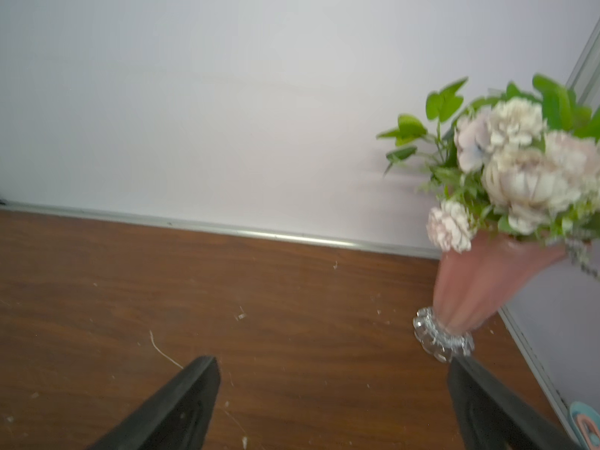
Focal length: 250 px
How far off is the surface at [524, 116] from whoever took this picture? [inches]
7.5
Please report the distance between the lens and the surface at [155, 322]. [inches]
16.7
How much distance separates the camera from the surface at [331, 219]? [inches]
21.1
closer one? the surface at [253, 85] / the surface at [285, 363]
surface at [285, 363]
How far is the surface at [253, 85] from the surface at [285, 363]? [inches]
16.3
